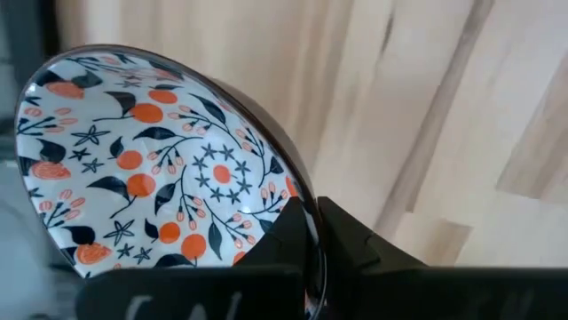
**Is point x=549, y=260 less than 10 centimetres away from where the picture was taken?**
no

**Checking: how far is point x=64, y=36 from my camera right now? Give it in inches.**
approx. 7.4 inches

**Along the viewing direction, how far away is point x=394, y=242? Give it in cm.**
approx. 20.6 centimetres

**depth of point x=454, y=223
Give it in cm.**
approx. 19.3 centimetres

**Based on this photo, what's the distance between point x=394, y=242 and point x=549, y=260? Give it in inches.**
approx. 4.0 inches

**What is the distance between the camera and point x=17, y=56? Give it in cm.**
approx. 18.8 centimetres

